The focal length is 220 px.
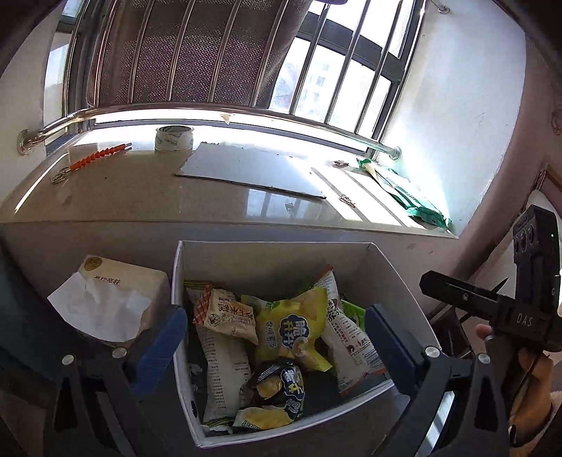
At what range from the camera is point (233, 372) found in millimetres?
199

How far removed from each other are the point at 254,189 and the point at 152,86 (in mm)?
484

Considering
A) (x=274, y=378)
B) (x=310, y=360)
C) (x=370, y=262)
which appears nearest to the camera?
(x=274, y=378)

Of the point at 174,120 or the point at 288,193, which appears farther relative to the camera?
the point at 174,120

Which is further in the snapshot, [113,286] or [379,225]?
[379,225]

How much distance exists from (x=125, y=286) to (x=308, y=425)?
229mm

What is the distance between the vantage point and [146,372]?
6.0 cm

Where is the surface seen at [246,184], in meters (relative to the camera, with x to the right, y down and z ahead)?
(-0.053, -0.102, 0.362)

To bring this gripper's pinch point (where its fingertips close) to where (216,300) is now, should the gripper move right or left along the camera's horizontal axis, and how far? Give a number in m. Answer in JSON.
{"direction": "left", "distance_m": 0.066}

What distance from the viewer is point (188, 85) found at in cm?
45.6

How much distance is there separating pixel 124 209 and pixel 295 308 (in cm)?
26.0

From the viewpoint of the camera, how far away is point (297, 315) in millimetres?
225

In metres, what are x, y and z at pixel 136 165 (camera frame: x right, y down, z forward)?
(-0.277, -0.155, 0.340)

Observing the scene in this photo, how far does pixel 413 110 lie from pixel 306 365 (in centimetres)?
94.3

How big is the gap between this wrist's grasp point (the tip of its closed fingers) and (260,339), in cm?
12.9

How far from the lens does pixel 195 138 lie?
509 mm

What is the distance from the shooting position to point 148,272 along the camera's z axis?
228 mm

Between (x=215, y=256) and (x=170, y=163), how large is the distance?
0.251m

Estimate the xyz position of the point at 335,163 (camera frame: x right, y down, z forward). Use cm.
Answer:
(18.4, -25.1, 62.8)

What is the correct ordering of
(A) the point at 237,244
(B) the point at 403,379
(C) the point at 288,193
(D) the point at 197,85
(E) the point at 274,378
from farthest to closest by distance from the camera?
(D) the point at 197,85 → (C) the point at 288,193 → (A) the point at 237,244 → (E) the point at 274,378 → (B) the point at 403,379

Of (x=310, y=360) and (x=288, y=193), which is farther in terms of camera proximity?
(x=288, y=193)

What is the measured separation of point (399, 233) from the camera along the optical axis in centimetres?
39.2

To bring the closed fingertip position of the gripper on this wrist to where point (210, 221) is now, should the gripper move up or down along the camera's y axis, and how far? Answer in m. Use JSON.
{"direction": "up", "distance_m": 0.062}

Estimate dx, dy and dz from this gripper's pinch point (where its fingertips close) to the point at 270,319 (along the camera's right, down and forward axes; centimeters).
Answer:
(-0.7, 5.2, 10.8)

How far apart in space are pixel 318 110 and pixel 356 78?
19.1 cm

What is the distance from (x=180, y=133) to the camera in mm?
405

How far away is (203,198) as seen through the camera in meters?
0.304
